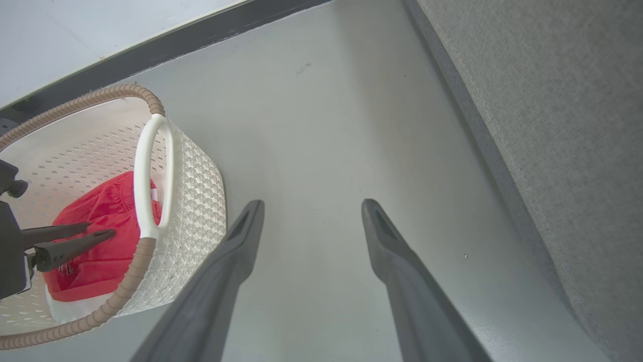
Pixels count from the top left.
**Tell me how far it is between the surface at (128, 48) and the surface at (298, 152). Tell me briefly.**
41.6 cm

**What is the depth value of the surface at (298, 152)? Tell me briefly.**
Roughly 35.9 cm.

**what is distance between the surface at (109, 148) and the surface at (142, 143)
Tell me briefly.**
Looks like 20.0 cm.

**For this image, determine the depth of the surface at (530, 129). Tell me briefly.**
Roughly 14.5 cm from the viewpoint.

